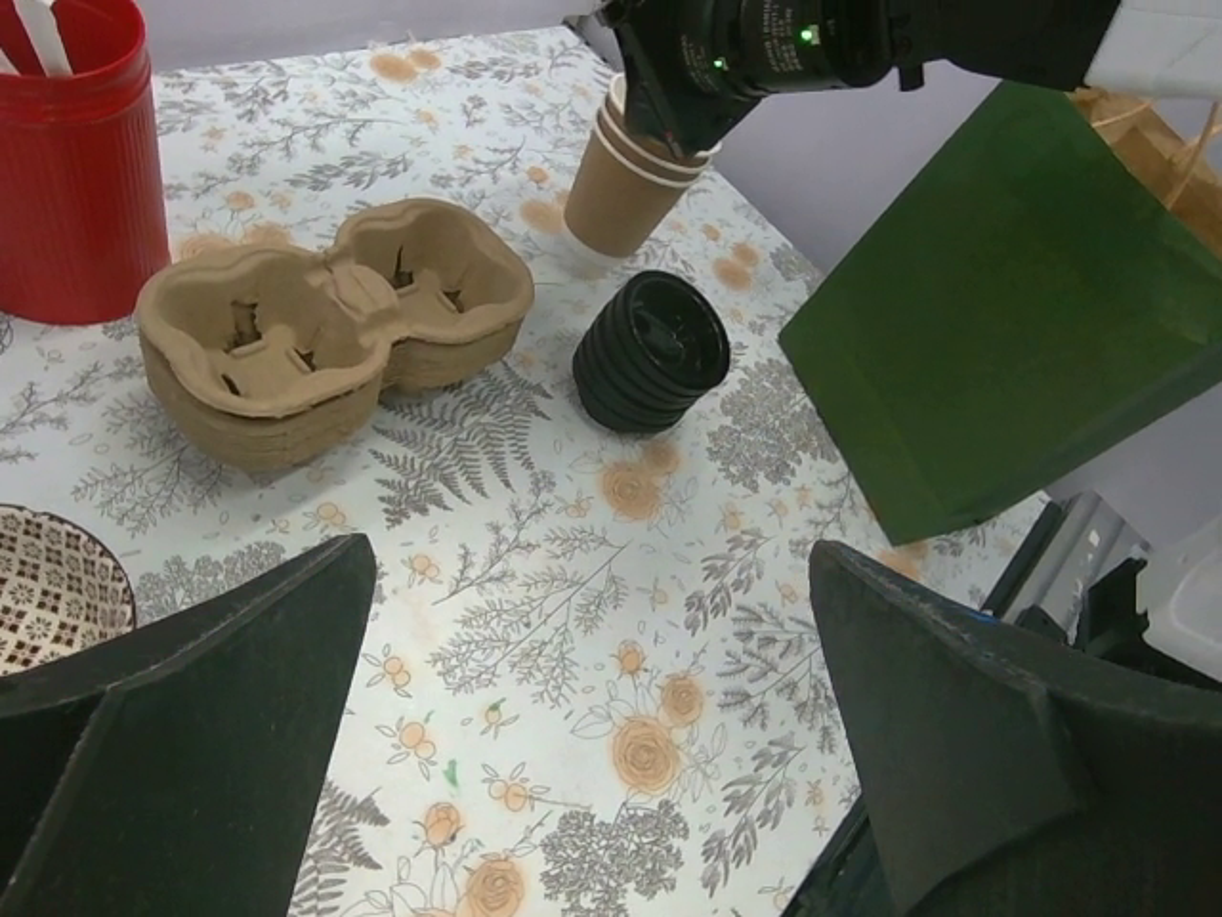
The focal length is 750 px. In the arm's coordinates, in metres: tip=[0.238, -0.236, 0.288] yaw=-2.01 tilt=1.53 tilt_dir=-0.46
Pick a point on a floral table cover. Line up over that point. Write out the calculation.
Floral table cover: at (592, 726)
Spot straight below the gripper: (376, 824)
Offset right in the picture ≈ 0.107 m
Offset up in the picture ≈ 0.058 m
Picture right, in the arm's axes = (cos(yaw), sin(yaw)) = (cos(-2.01), sin(-2.01)) = (-0.425, -0.905)
Picture up, in the arm's axes = (-sin(yaw), cos(yaw)) = (0.905, -0.425)
Move = offset right × picture right + offset up × picture up = 0.107 × (-0.425, -0.905) + 0.058 × (0.905, -0.425) = (0.007, -0.121) m
New position = tip + move = (0.238, -0.236) + (0.007, -0.121) = (0.245, -0.357) m
Length of the move = √(0.007² + (-0.121)²) = 0.121 m
Lined up to begin with (within 0.02 m)? 0.121 ≥ 0.02, so no
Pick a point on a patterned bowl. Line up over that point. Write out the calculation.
Patterned bowl: at (65, 591)
Spot straight below the gripper: (376, 824)
Offset right in the picture ≈ -0.154 m
Offset up in the picture ≈ 0.076 m
Picture right, in the arm's axes = (cos(yaw), sin(yaw)) = (cos(-2.01), sin(-2.01)) = (-0.425, -0.905)
Picture up, in the arm's axes = (-sin(yaw), cos(yaw)) = (0.905, -0.425)
Move = offset right × picture right + offset up × picture up = -0.154 × (-0.425, -0.905) + 0.076 × (0.905, -0.425) = (0.134, 0.107) m
New position = tip + move = (0.238, -0.236) + (0.134, 0.107) = (0.372, -0.129) m
Length of the move = √(0.134² + 0.107²) = 0.171 m
Lined up to begin with (within 0.02 m)? 0.171 ≥ 0.02, so no
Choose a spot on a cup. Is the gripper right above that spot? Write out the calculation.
Cup: at (652, 354)
Spot straight below the gripper: (376, 824)
Offset right in the picture ≈ 0.107 m
Offset up in the picture ≈ 0.260 m
Picture right, in the arm's axes = (cos(yaw), sin(yaw)) = (cos(-2.01), sin(-2.01)) = (-0.425, -0.905)
Picture up, in the arm's axes = (-sin(yaw), cos(yaw)) = (0.905, -0.425)
Move = offset right × picture right + offset up × picture up = 0.107 × (-0.425, -0.905) + 0.260 × (0.905, -0.425) = (0.190, -0.207) m
New position = tip + move = (0.238, -0.236) + (0.190, -0.207) = (0.428, -0.443) m
Length of the move = √(0.190² + (-0.207)²) = 0.281 m
Lined up (within 0.02 m)? 0.281 ≥ 0.02, so no
